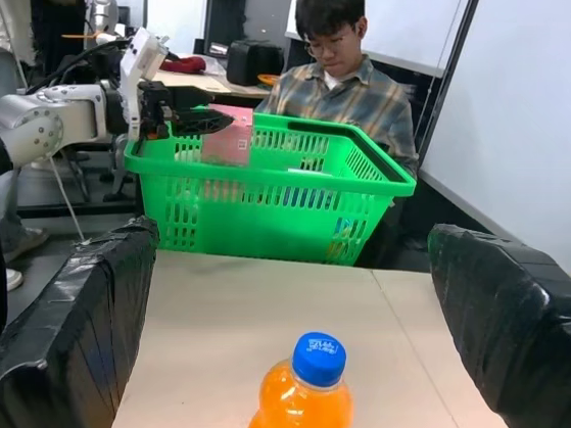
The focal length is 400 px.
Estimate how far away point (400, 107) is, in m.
1.142
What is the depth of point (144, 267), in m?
0.090
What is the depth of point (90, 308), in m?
0.063
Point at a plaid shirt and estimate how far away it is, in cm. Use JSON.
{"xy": [370, 100], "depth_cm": 119.1}
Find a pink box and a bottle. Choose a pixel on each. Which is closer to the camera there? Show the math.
Pink box: at (227, 146), depth ≈ 54.2 cm
Bottle: at (306, 403), depth ≈ 22.9 cm
Depths: 22.9 < 54.2
Answer: bottle
